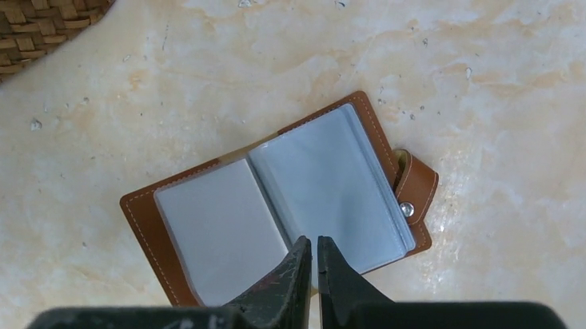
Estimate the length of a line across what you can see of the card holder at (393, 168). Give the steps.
Actual size: about 15.8 cm
Edges: (157, 275), (417, 159)
Size in pixels = sqrt((417 - 157)^2 + (275 - 159)^2) = 285 px
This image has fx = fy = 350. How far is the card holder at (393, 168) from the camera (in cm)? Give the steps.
Depth = focal length * actual size / size in pixels = 350 * 15.8 / 285 = 19.4 cm
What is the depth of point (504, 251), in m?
0.209
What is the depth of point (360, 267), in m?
0.207
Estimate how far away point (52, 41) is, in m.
0.216
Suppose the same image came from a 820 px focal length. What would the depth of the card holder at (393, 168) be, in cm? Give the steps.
Depth = focal length * actual size / size in pixels = 820 * 15.8 / 285 = 45.5 cm
